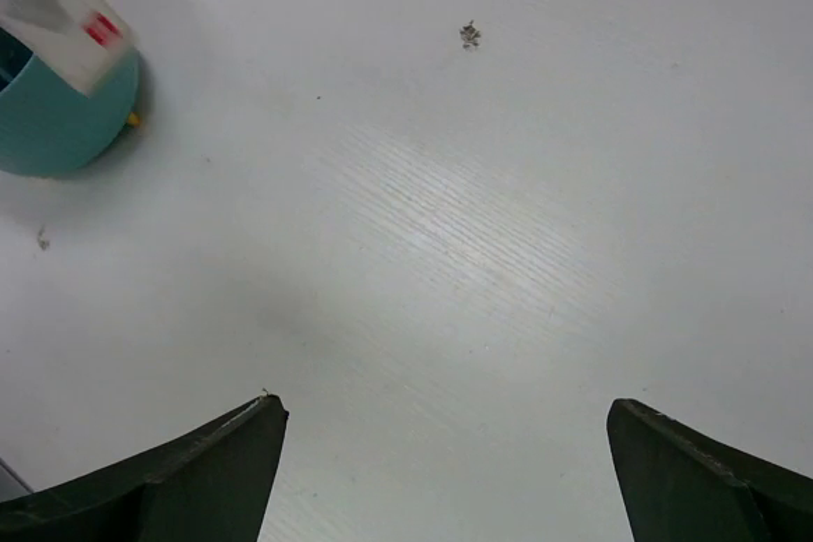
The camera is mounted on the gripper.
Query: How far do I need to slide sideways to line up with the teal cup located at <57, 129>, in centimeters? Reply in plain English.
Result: The sideways correction needed to align the end effector with the teal cup located at <57, 129> is 26.2 centimeters left.
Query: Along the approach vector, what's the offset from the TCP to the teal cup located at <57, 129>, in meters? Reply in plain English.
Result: Only counting the approach direction, the teal cup located at <57, 129> is forward of the fingertip plane by 0.262 meters.
